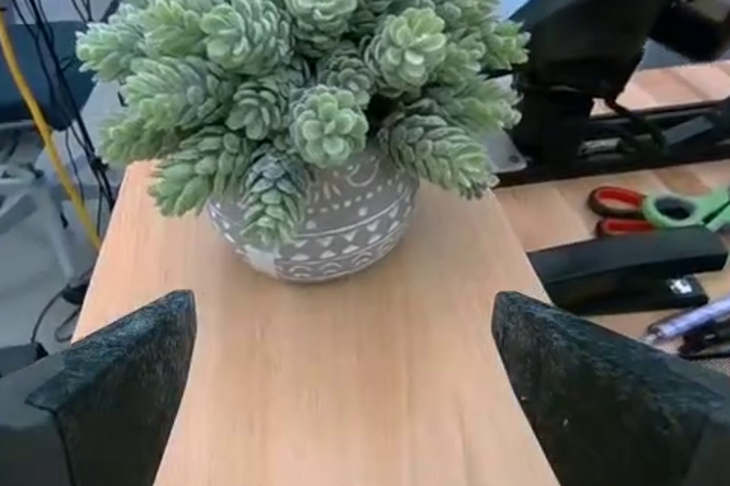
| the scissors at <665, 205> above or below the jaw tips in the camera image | above |
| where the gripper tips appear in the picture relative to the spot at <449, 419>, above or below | above |
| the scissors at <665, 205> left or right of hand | right |
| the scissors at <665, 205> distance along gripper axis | 29.1 cm |
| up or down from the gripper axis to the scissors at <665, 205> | down |
